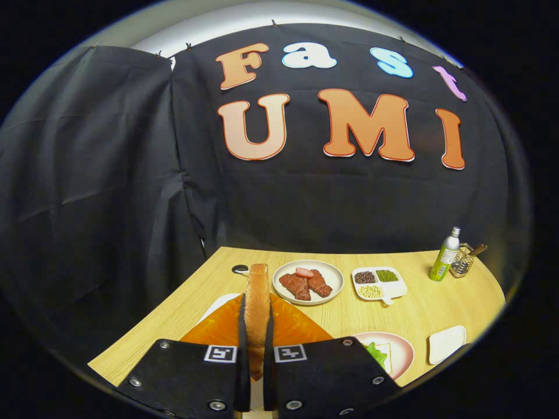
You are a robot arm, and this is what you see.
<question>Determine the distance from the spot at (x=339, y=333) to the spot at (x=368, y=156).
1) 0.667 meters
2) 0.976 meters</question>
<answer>1</answer>
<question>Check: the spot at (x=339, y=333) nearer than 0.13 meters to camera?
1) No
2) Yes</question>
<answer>1</answer>
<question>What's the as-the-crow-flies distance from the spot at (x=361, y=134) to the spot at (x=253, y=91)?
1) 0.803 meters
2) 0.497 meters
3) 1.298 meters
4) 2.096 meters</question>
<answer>2</answer>
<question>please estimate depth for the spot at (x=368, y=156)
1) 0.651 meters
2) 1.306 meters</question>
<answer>1</answer>
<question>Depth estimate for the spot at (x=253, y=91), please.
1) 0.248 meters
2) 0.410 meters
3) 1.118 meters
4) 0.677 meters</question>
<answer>4</answer>
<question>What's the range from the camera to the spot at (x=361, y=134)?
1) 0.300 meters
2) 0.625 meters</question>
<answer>2</answer>
